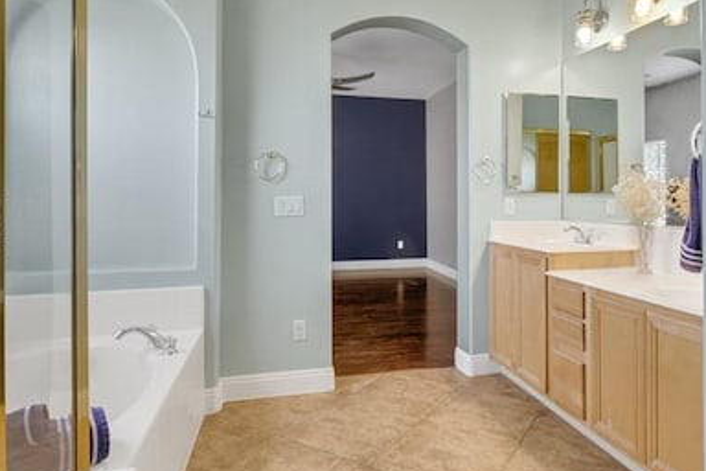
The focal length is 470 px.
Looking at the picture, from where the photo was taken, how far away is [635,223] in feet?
7.85

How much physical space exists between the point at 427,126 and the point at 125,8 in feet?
17.7

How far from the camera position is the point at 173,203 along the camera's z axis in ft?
8.92

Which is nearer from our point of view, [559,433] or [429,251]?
[559,433]

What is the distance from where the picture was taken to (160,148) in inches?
105

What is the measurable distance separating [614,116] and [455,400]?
1987mm

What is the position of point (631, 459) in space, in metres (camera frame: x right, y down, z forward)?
(1.16, 0.92, 1.94)

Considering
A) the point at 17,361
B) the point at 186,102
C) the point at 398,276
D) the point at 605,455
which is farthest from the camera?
the point at 398,276

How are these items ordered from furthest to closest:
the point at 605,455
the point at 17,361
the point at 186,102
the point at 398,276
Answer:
the point at 398,276, the point at 186,102, the point at 605,455, the point at 17,361

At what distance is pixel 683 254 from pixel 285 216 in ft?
7.01

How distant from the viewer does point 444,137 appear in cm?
667

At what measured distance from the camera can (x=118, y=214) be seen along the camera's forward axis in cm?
269

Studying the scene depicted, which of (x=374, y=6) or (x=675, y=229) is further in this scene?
(x=374, y=6)

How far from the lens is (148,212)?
8.90ft

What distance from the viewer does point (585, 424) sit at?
7.27 ft

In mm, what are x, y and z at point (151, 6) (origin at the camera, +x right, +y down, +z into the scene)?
(-1081, -1257, 2575)

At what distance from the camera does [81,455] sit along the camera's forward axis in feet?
4.25

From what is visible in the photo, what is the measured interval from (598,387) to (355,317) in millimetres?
2789

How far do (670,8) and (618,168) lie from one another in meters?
0.94

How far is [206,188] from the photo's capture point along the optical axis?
268 centimetres

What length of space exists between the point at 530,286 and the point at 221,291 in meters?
1.80

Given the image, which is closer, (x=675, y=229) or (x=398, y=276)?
(x=675, y=229)

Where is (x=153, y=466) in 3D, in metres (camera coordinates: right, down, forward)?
(-0.61, 0.71, 1.66)
